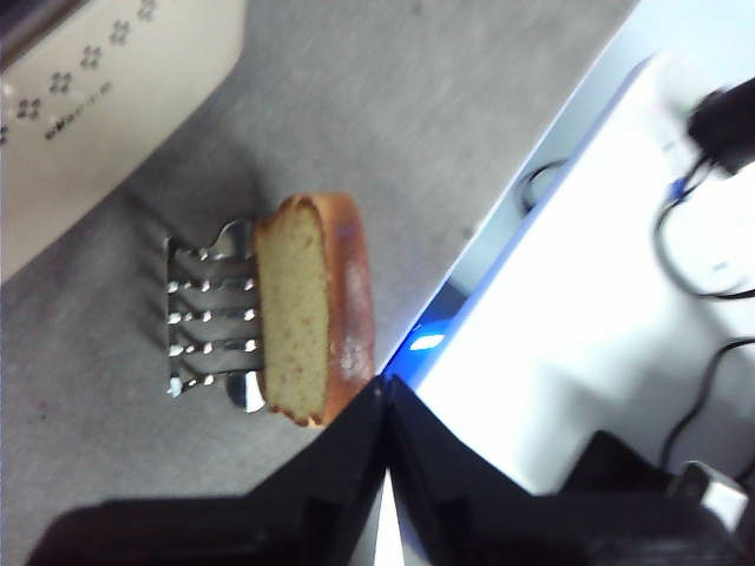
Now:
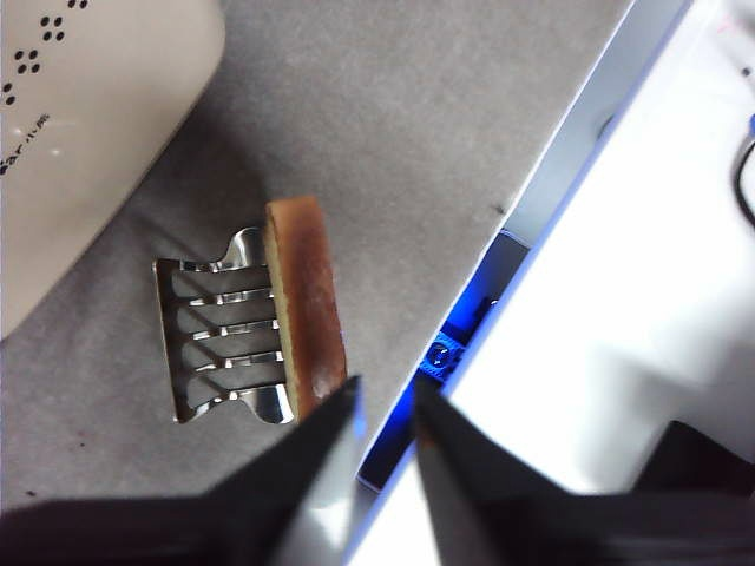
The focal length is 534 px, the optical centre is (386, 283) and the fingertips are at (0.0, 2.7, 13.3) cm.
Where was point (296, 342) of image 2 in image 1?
[333, 318]
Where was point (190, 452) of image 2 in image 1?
[157, 432]
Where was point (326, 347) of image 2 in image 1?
[360, 325]
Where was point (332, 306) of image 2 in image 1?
[368, 289]
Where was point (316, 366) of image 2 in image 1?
[347, 340]
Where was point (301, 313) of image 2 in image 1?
[341, 291]
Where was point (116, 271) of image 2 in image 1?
[101, 246]
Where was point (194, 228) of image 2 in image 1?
[185, 214]
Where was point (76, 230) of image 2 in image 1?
[86, 194]
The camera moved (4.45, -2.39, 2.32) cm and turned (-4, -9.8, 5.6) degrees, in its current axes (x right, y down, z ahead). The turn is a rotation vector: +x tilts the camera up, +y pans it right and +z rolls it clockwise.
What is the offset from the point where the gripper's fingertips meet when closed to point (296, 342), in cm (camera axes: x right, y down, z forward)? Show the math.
Same point in image 1: (333, 318)
Lens distortion: small
Corrected for the turn = (333, 318) rotated by (4, 9.8, -5.6) degrees = (426, 281)
Disparity in x = 426 − 296 = 130 px
Pixels from centre = 426 − 386 = 40 px
Depth = (focal length × move right − pixels from centre × move ahead) ÷ disparity = (534 × 4.45 − 40 × 2.32) ÷ 130 = (2376.3 − 92.8) ÷ 130 = 2283.5 ÷ 130 = 17.6 cm
Right of the camera = (x − centre x) × depth ÷ focal length = (296 − 386) × 17.6 ÷ 534 = -3.0 cm
Down from the camera = (y − centre y) × depth ÷ focal length = (342 − 283) × 17.6 ÷ 534 = 1.9 cm
Offset = (right, down, depth) − fingertips = (-3.0, 1.9, 17.6) − (0.0, 2.7, 13.3) = (-3.0, -0.8, 4.3) cm
Between the fingers? no
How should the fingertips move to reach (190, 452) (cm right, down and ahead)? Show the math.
Same point in image 1: (157, 432)
Lens distortion: small
Corrected for the turn = (157, 432) rotated by (4, 9.8, -5.6) degrees = (274, 402)
Disparity in x = 274 − 190 = 84 px
Pixels from centre = 274 − 386 = -112 px
Depth = (focal length × move right − pixels from centre × move ahead) ÷ disparity = (534 × 4.45 − (-112) × 2.32) ÷ 84 = (2376.3 − (-259.84)) ÷ 84 = 2636.14 ÷ 84 = 31.4 cm
Right of the camera ≈ -11.4 cm
Down from the camera ≈ 9.8 cm
Offset = (right, down, depth) − fingertips = (-11.4, 9.8, 31.4) − (0.0, 2.7, 13.3) = (-11.4, 7.1, 18.1) cm
Between the fingers? no
